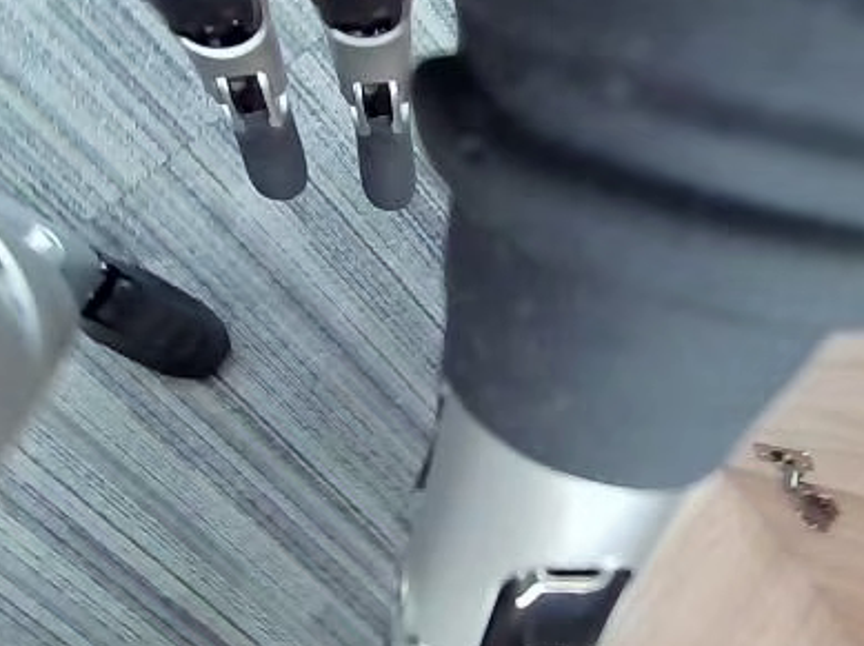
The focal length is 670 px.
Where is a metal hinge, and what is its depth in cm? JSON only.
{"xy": [816, 509], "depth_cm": 64.7}
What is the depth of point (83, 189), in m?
0.535
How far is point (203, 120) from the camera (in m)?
0.572
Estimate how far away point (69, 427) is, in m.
0.530
